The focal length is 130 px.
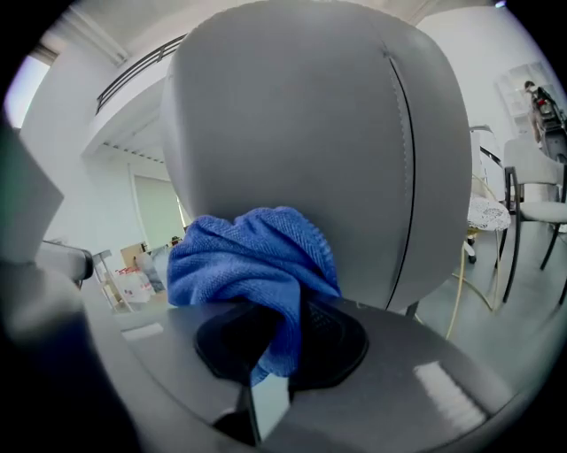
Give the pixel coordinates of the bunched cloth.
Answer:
(248,251)

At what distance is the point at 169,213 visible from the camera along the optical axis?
3.213 meters

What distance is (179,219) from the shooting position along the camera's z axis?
3601 millimetres

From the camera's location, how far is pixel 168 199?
324.7 cm

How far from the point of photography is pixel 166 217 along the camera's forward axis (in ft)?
10.023
